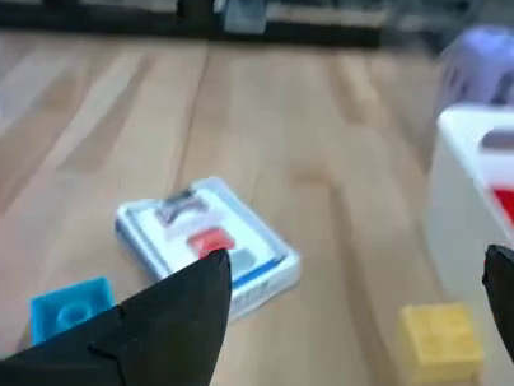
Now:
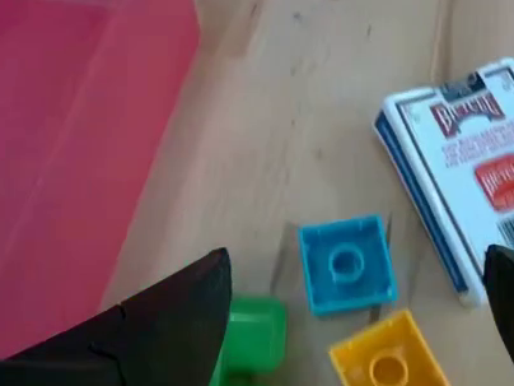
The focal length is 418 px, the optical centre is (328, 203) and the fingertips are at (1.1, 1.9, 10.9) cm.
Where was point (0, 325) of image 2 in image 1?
out of view
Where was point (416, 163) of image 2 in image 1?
[141, 245]
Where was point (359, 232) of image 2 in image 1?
[88, 293]
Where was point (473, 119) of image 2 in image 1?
[186, 213]
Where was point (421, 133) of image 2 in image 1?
[145, 225]
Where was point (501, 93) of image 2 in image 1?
[207, 195]
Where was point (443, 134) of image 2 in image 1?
[163, 225]
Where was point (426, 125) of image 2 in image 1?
[150, 221]
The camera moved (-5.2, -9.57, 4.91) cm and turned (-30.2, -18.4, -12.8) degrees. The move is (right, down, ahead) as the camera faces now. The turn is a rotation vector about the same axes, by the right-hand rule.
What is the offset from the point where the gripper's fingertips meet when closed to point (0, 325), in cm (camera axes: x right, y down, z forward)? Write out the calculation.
Match in image 1: out of view, so can't triangulate
Depth by eye ≈ 12.0 cm
Right of the camera ≈ -9.6 cm
Down from the camera ≈ 3.6 cm
Offset = (right, down, depth) - fingertips = (-9.6, 3.6, 12.0) - (1.1, 1.9, 10.9) = (-10.7, 1.7, 1.1) cm
Between the fingers? no
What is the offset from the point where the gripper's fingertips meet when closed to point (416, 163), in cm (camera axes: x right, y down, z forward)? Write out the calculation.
Match in image 1: (141, 245)
Lens distortion: small
With the camera's turn undone = (141, 245) rotated by (30.2, 18.4, 12.8) degrees = (297, -11)
Parallax in y = -11 - 163 = -174 px
Pixels from centre = -11 - 203 = -214 px
Depth = (focal length × move down - pixels from centre × move ahead) / parallax = (418 × (-9.57) - (-214) × 4.91) / (-174) = (-4000.26 - (-1050.74)) / (-174) = -2949.52 / (-174) = 17.0 cm
Right of the camera = (x - centre x) × depth / focal length = (416 - 328) × 17.0 / 418 = 3.6 cm
Down from the camera = (y - centre y) × depth / focal length = (163 - 203) × 17.0 / 418 = -1.6 cm
Offset = (right, down, depth) - fingertips = (3.6, -1.6, 17.0) - (1.1, 1.9, 10.9) = (2.5, -3.5, 6.1) cm
Between the fingers? no
